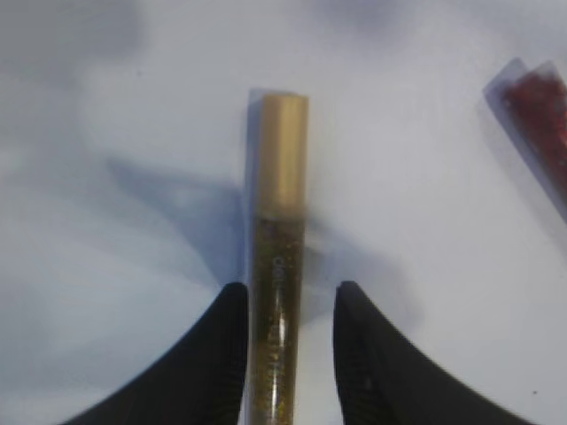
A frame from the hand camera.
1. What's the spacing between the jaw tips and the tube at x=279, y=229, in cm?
The fingertips are 2.5 centimetres from the tube at x=279, y=229.
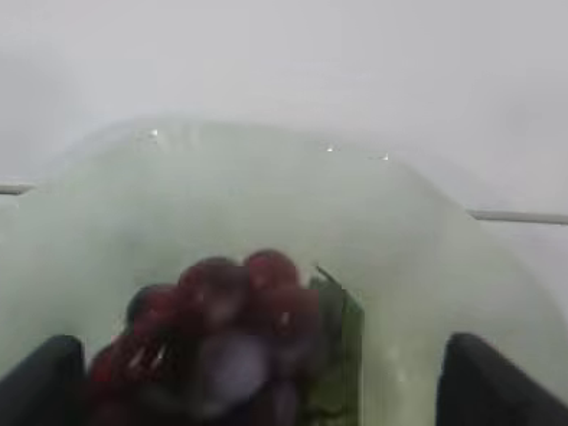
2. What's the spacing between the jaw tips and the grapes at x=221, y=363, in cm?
The fingertips are 6.0 centimetres from the grapes at x=221, y=363.
